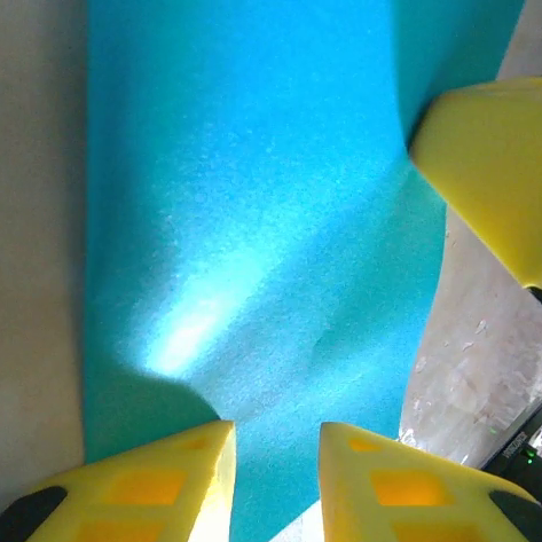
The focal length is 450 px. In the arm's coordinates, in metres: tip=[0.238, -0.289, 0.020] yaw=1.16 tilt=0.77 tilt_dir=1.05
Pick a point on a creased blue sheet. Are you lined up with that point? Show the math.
Creased blue sheet: pixel (268, 226)
Spot straight below the gripper: (252, 423)
Gap right in the image ≈ 0.005 m
Gap up in the image ≈ 0.045 m
Image right, in the arm's axes = (cos(yaw), sin(yaw)) = (cos(1.16), sin(1.16)) = (0.399, 0.917)
Image up, in the arm's axes = (-sin(yaw), cos(yaw)) = (-0.917, 0.399)
Move = gap right × image right + gap up × image up = 0.005 × (0.399, 0.917) + 0.045 × (-0.917, 0.399) = (-0.039, 0.023) m
New position = tip + move = (0.238, -0.289) + (-0.039, 0.023) = (0.199, -0.266) m
Distance to move = √((-0.039)² + 0.023²) = 0.045 m
Lined up (within 0.02 m)? 0.045 ≥ 0.02, so no
